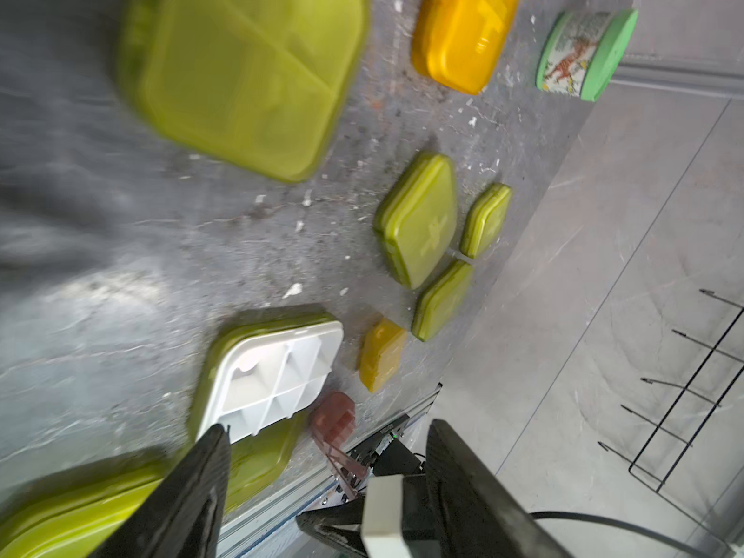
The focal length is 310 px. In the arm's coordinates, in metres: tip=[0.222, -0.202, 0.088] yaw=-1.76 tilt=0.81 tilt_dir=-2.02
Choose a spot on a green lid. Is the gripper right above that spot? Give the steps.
Green lid: pixel (441, 299)
Where the gripper would land: (202, 310)
Gap right in the image ~ 0.233 m
Gap up in the image ~ -0.136 m (measured in the arm's xy plane; from this camera angle, the point appears above the landing spot)
Image right, in the arm's axes = (cos(yaw), sin(yaw)) = (cos(-1.76), sin(-1.76)) = (-0.188, -0.982)
Image up, in the arm's axes = (-sin(yaw), cos(yaw)) = (0.982, -0.188)
Move = gap right * image right + gap up * image up = 0.233 * (-0.188, -0.982) + (-0.136) * (0.982, -0.188) = (-0.177, -0.203) m
Goal = tip + move = (0.222, -0.202) + (-0.177, -0.203) = (0.045, -0.405) m
Length of the move = sqrt((-0.177)**2 + (-0.203)**2) = 0.269 m
Lined up (within 0.02 m)? 0.269 >= 0.02, so no
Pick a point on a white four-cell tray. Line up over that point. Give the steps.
White four-cell tray: pixel (274, 370)
Where the gripper would land: (202, 310)
Gap right in the image ~ 0.019 m
Gap up in the image ~ -0.043 m
Image right, in the arm's axes = (cos(yaw), sin(yaw)) = (cos(-1.76), sin(-1.76)) = (-0.188, -0.982)
Image up, in the arm's axes = (-sin(yaw), cos(yaw)) = (0.982, -0.188)
Move = gap right * image right + gap up * image up = 0.019 * (-0.188, -0.982) + (-0.043) * (0.982, -0.188) = (-0.046, -0.011) m
Goal = tip + move = (0.222, -0.202) + (-0.046, -0.011) = (0.176, -0.213) m
Length of the move = sqrt((-0.046)**2 + (-0.011)**2) = 0.047 m
Lined up before the move (within 0.02 m)? 0.047 >= 0.02, so no
